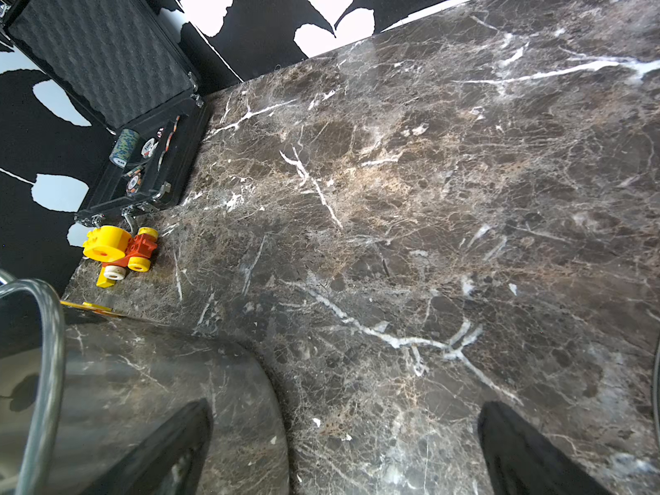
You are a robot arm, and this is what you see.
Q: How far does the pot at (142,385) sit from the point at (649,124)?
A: ~15.0 inches.
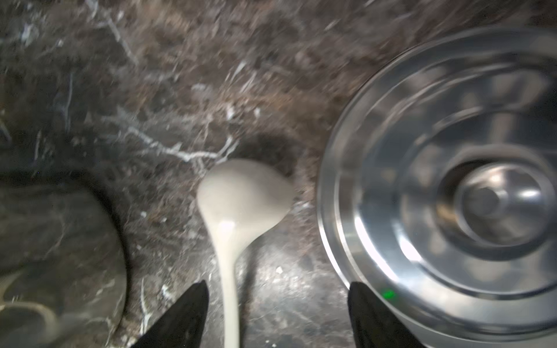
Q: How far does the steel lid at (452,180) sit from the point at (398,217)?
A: ~1.9 inches.
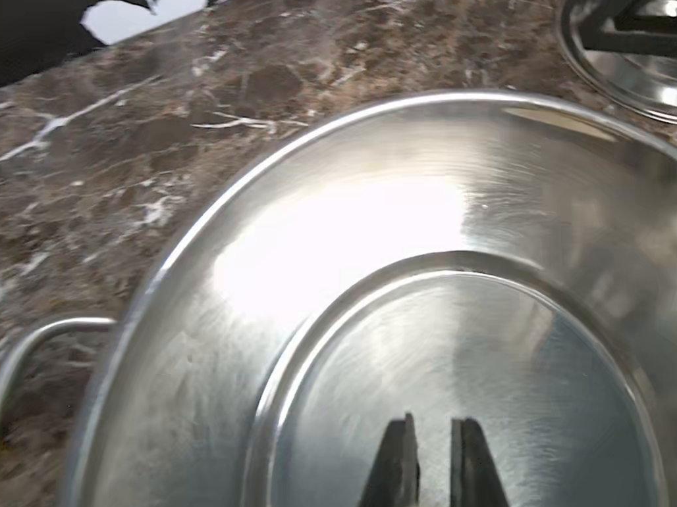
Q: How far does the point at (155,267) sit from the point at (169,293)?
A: ~0.5 inches.
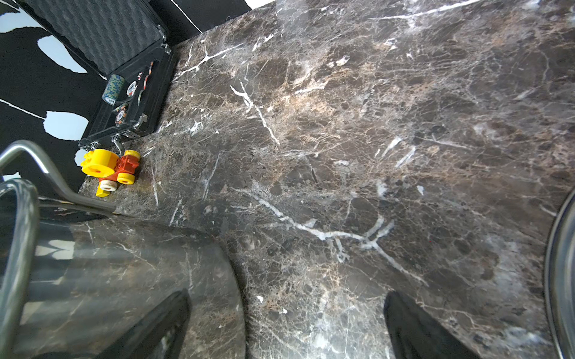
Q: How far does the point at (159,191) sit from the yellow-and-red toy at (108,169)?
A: ~4.7 inches.
